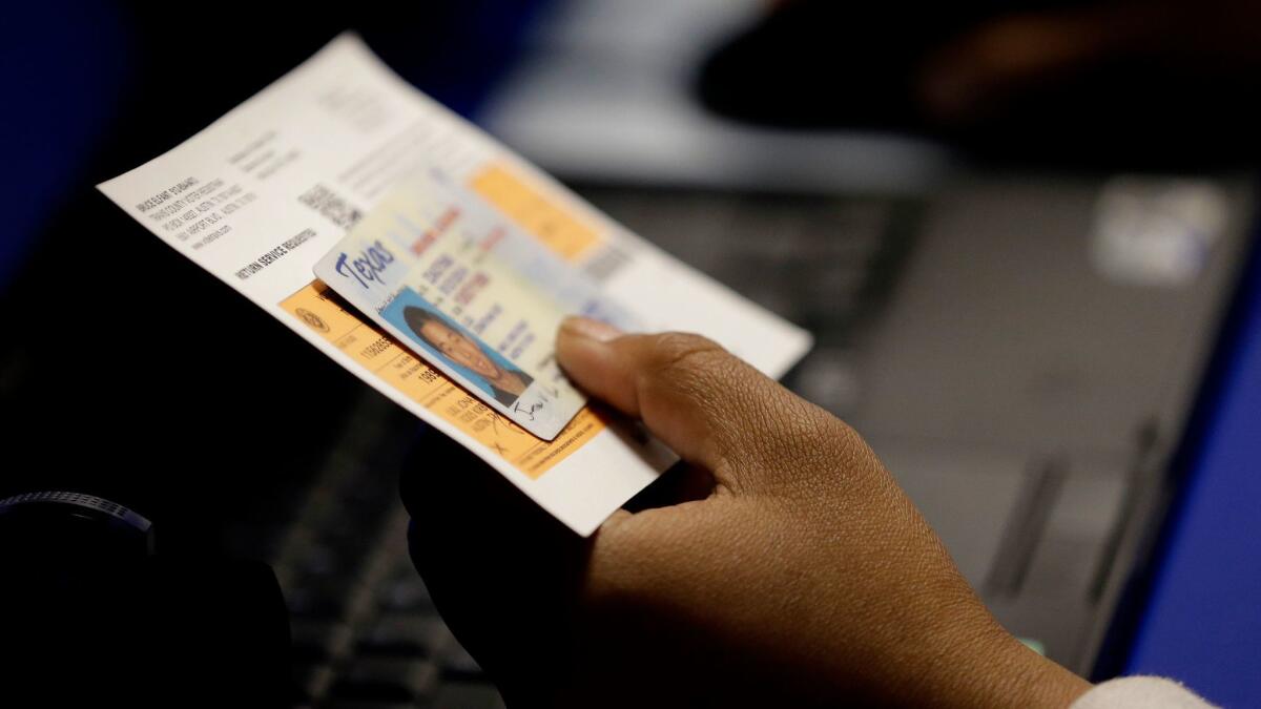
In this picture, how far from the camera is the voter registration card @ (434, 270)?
28.8 centimetres

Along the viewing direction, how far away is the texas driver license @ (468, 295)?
29.1 centimetres

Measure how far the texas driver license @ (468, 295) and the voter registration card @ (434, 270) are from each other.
0.8 centimetres

